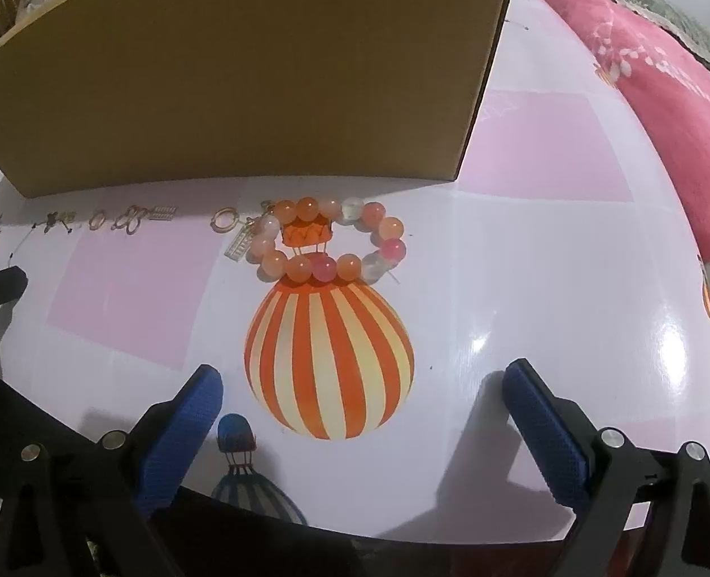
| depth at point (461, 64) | 9.5 centimetres. |
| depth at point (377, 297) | 12.8 centimetres. |
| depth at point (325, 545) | 9.2 centimetres. |
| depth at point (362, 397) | 11.3 centimetres. |
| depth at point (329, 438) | 10.8 centimetres. |
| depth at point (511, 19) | 23.5 centimetres. |
